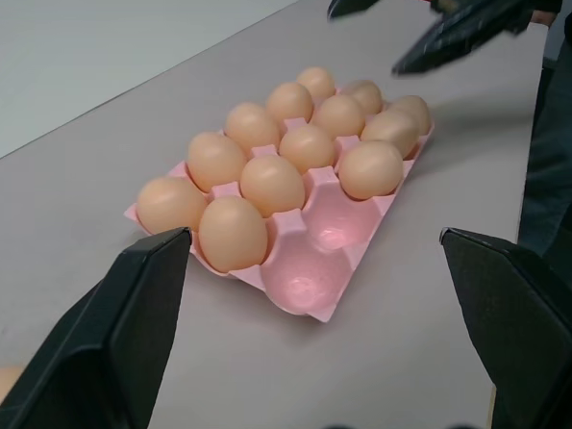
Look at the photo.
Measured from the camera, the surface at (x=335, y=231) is 24.7cm away.
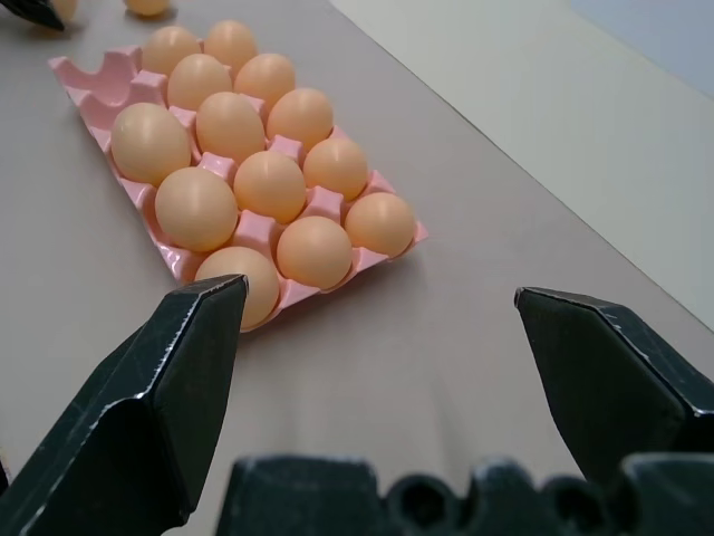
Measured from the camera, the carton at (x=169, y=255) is 21.0cm away.
